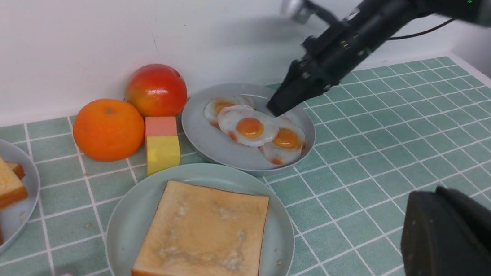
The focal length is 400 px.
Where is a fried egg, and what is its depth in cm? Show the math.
Pixel: (251, 128)
Edges: (218, 113), (274, 138)
Apparent size = sqrt((274 - 218)^2 + (138 - 113)^2) = 61 px
Real size ≈ 9.1 cm
Depth = focal length * real size / apparent size = 400 * 9.1 / 61 = 59.7 cm
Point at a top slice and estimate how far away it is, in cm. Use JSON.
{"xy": [6, 189], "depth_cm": 36.9}
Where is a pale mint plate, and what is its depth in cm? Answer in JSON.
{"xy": [133, 213], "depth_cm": 43.6}
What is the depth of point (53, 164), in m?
0.478
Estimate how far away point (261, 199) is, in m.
0.465
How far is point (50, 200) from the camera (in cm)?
44.0
